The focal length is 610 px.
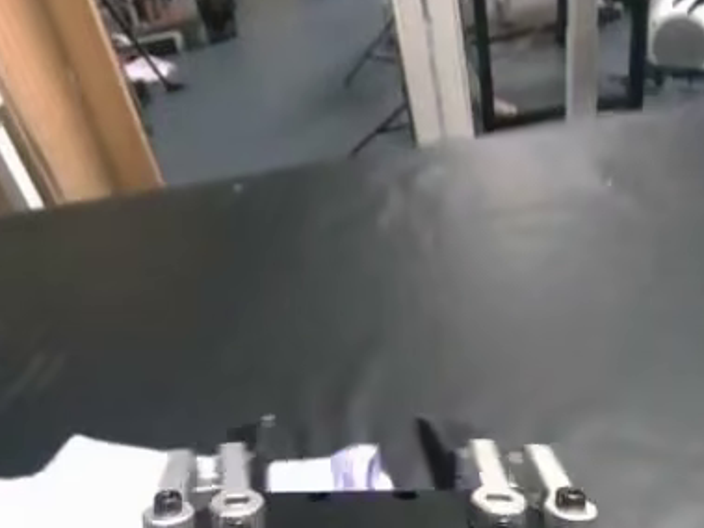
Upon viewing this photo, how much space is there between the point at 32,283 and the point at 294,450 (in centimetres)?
31.8

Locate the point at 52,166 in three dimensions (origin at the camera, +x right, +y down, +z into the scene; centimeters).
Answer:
(-86.9, -28.3, 173.9)

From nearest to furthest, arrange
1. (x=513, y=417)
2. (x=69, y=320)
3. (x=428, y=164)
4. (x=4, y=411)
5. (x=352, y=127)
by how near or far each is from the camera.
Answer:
1. (x=513, y=417)
2. (x=4, y=411)
3. (x=69, y=320)
4. (x=428, y=164)
5. (x=352, y=127)

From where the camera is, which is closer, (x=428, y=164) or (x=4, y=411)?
(x=4, y=411)

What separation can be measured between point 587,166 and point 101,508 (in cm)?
40.6

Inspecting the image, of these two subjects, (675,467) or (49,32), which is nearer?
(675,467)

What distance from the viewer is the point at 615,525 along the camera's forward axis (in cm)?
23.8

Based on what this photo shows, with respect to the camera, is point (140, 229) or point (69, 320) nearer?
point (69, 320)

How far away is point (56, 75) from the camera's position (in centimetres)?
183.4

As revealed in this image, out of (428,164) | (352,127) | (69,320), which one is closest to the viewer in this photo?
(69,320)

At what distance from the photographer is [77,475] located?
304mm

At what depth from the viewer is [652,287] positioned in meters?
0.350

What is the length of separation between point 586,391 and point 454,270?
0.414 ft

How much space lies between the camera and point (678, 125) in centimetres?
50.2

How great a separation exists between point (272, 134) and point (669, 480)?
2.722m

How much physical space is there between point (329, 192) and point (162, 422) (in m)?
0.261

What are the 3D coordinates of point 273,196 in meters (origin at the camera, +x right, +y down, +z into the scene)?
(-0.069, -0.059, 0.541)

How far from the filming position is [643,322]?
0.329 metres

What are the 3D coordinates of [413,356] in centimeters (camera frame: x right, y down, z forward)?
(3.3, 5.1, 33.8)

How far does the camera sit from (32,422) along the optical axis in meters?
0.348

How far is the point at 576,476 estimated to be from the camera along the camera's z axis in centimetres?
25.9

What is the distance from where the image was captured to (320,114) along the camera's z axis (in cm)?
290.7

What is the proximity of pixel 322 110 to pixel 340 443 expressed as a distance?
2.783 meters
